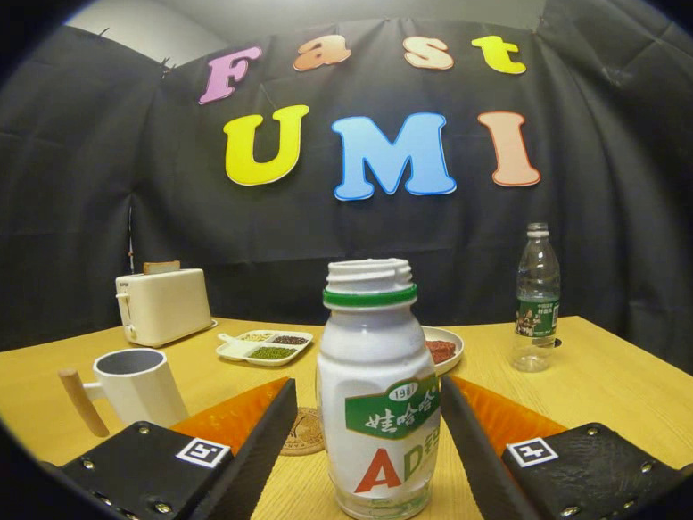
Measured in 3D, the distance from the spot at pixel x=607, y=276 to the coaster at x=304, y=433 is 89.1 cm.
The camera is separated from the coaster at x=304, y=433 by 22.6 cm.
The uncapped white juice bottle at x=377, y=398 appears at a camera distance of 10.6 cm.
The nearer to the camera, of the spot at pixel x=309, y=375 and the spot at pixel x=352, y=106, is the spot at pixel x=309, y=375.
